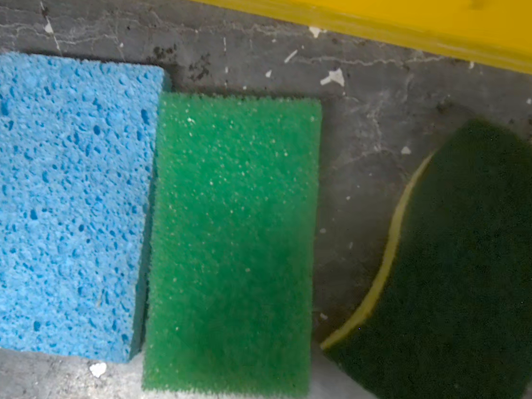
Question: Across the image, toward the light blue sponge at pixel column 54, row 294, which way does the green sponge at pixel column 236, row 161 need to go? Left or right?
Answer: left

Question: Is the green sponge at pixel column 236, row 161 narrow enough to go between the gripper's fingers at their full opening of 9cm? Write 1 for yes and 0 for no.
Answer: 1

